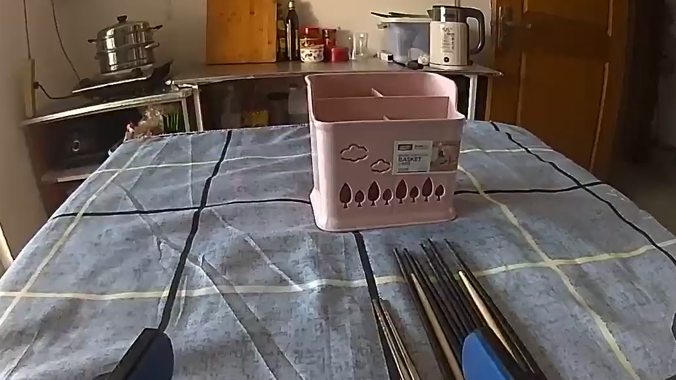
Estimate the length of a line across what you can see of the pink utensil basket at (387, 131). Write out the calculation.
Real span ≈ 14.6 cm
Edges: (312, 153), (460, 147)
Apparent span = √((460 - 312)² + (153 - 147)²) = 148 px
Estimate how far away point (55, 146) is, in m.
1.413
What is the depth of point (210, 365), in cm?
24.7
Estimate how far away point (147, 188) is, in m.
0.499
